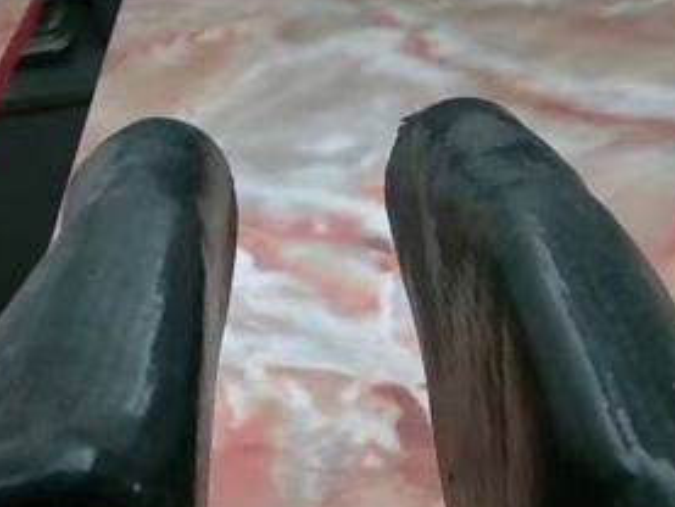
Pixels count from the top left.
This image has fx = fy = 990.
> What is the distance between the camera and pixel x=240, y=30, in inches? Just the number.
25.8
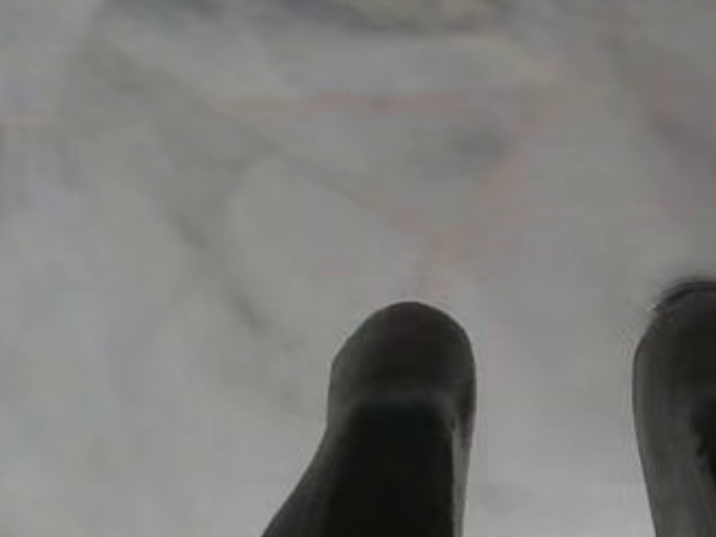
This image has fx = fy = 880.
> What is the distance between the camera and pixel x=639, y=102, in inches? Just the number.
21.7
